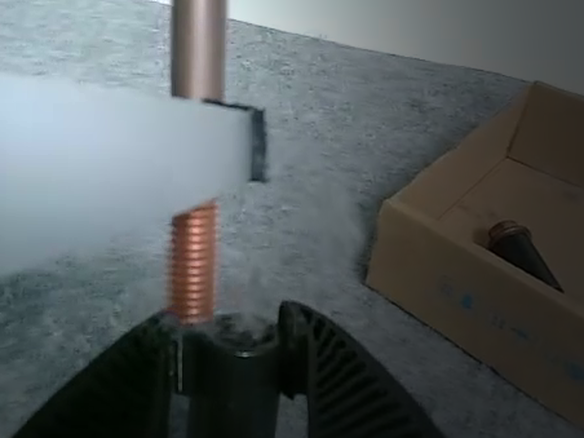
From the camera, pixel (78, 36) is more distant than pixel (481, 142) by six inches.
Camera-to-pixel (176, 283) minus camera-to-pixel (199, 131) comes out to one inch.
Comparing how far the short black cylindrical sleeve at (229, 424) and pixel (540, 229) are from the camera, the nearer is the short black cylindrical sleeve at (229, 424).
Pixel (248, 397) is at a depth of four inches.
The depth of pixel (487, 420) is nine inches.
